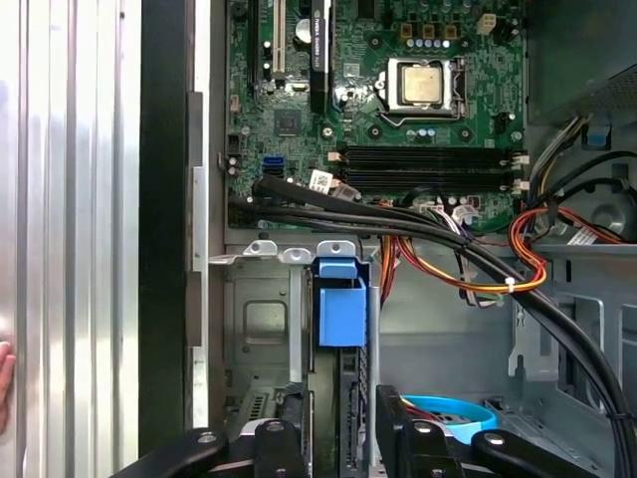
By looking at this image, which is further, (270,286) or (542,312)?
(270,286)

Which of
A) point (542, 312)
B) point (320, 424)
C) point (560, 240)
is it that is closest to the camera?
point (320, 424)

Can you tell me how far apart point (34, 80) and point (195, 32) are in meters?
0.252

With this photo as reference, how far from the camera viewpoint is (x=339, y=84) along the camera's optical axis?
320 mm

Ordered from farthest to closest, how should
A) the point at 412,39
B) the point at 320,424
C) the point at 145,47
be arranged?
the point at 412,39
the point at 320,424
the point at 145,47

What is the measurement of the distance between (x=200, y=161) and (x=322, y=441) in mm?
138

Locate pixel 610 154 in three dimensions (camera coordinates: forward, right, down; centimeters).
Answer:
(29.6, 22.2, -6.8)

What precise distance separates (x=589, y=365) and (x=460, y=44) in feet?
0.847

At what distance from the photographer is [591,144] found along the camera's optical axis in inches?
13.20

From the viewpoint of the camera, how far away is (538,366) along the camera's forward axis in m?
0.280

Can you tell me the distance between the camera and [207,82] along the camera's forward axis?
0.168 metres

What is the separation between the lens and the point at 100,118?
33.1 centimetres

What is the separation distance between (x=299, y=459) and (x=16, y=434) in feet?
1.177

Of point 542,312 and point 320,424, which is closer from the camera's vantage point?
point 320,424

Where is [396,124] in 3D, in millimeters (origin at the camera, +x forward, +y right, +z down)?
(317, 63, -96)

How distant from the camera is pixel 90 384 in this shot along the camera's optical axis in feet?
1.081

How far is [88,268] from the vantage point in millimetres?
329

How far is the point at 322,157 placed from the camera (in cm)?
31.7

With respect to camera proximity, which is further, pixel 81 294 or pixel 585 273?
pixel 81 294

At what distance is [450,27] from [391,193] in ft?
0.473

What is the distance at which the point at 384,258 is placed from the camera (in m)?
0.262

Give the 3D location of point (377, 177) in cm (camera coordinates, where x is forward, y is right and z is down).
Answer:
(31.3, 4.7, -5.3)
